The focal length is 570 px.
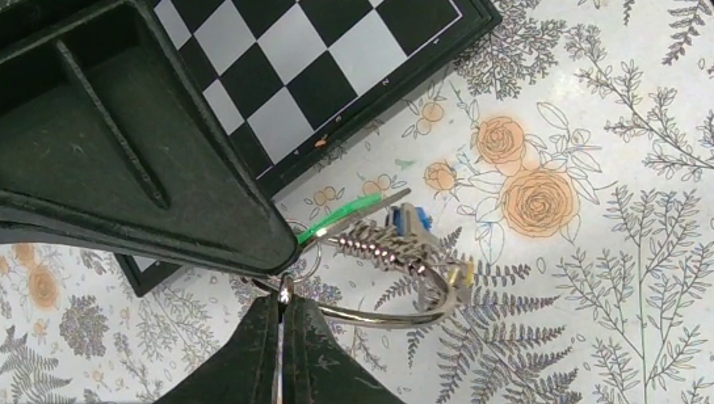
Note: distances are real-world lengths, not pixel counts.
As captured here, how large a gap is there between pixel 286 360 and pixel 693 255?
279 mm

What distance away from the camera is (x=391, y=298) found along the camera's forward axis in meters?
0.366

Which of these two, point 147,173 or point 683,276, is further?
point 683,276

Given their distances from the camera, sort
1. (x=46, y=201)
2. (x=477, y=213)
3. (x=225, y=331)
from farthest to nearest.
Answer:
(x=225, y=331) > (x=477, y=213) > (x=46, y=201)

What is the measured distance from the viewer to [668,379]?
314 millimetres

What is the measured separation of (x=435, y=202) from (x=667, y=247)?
4.89 inches

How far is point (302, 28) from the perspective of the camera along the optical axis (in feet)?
1.151

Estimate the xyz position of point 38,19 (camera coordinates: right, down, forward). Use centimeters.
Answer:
(-7.5, -4.3, 12.8)

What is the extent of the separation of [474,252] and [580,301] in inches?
2.51

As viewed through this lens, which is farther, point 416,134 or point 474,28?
point 416,134

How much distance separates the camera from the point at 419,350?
1.190 ft

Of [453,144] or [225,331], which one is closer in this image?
[453,144]

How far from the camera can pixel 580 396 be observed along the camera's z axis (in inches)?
13.01

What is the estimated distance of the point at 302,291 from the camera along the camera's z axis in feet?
1.279

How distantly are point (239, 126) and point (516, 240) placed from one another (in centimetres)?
18.8

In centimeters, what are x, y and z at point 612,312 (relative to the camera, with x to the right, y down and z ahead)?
(13.9, 6.2, 32.1)

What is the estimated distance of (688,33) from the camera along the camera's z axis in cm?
30.1

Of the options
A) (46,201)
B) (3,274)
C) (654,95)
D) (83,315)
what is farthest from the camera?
(3,274)

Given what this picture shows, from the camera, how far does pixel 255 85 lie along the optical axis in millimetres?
366

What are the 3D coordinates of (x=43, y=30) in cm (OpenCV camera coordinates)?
(-7.5, -4.1, 13.0)

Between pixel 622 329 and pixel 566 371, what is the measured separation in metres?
0.039

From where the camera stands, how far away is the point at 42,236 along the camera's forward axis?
14.4 cm

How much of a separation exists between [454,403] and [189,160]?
0.902ft
